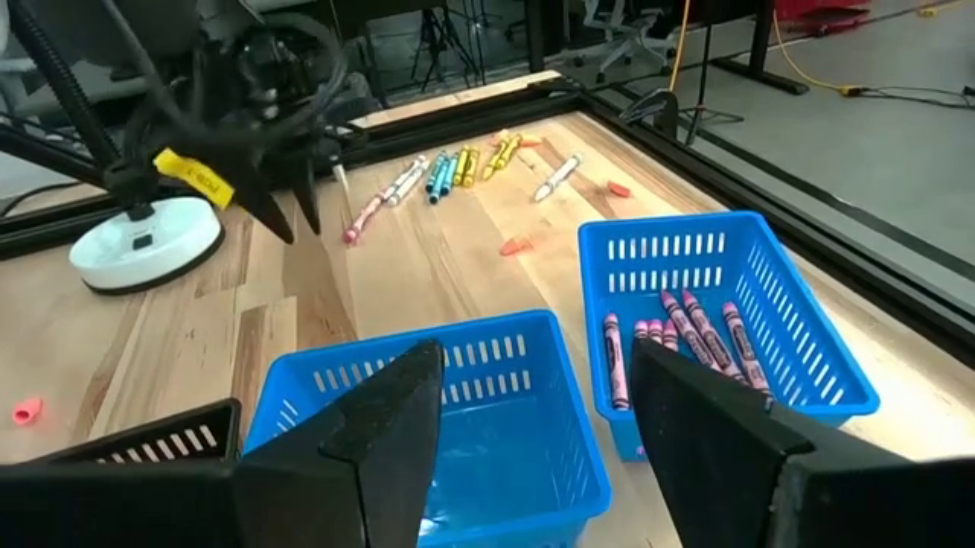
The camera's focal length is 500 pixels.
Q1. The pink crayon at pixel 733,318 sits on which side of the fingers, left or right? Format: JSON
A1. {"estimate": "right"}

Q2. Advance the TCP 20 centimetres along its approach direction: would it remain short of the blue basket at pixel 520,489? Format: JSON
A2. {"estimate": false}

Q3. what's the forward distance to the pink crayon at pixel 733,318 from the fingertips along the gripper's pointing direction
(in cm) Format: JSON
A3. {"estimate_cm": 18.3}

